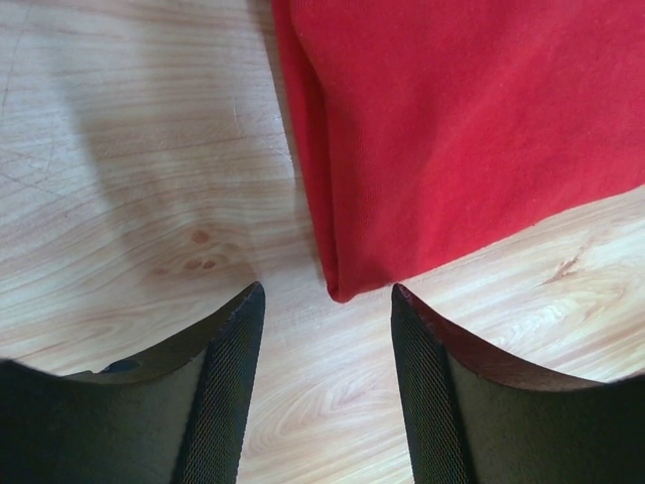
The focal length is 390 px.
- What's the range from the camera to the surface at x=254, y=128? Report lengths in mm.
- 125mm
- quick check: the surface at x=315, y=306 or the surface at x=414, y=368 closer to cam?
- the surface at x=414, y=368
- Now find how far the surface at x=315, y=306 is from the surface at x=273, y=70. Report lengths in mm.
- 91mm
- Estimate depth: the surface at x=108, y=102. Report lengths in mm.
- 108mm
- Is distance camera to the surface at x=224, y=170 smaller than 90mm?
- no
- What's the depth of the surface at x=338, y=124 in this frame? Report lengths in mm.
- 121mm
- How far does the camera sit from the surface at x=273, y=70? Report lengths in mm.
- 120mm
